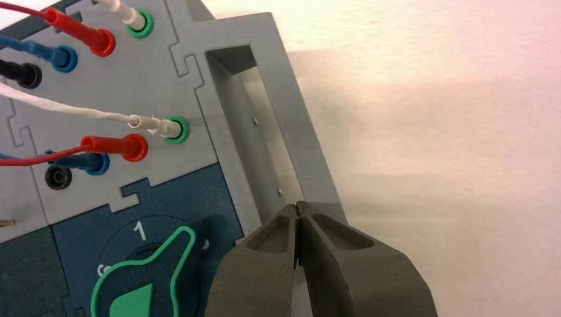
Which is the far one, pixel <507, 239> or pixel <405, 304>? Answer: Pixel <507, 239>
What's the 3D distance pixel <403, 141> to pixel <462, 83>? Answer: 2.1 inches
Please give distance of pixel <409, 103> from pixel <336, 159>. Answer: 2.5 inches
Depth reading at pixel <403, 141>? Answer: 8.5 inches
What's the z-distance of pixel <409, 103> from the camera? Answer: 8.4 inches
What's the depth to pixel <515, 145>? Answer: 8.1 inches
